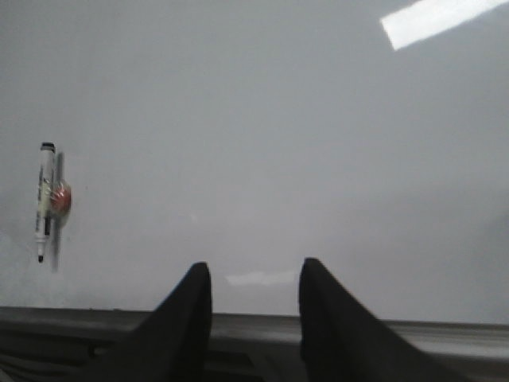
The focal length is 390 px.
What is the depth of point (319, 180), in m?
0.283
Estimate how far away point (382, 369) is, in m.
0.064
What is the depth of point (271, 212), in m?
0.302
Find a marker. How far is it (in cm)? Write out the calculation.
Pixel: (44, 200)
Opposite edges: (41, 262), (47, 143)
Size in pixels = √((47 - 41)² + (262 - 143)²) = 119 px
True size ≈ 13.9 cm
Depth = focal length · true size / size in pixels = 390 · 13.9 / 119 = 45.6 cm
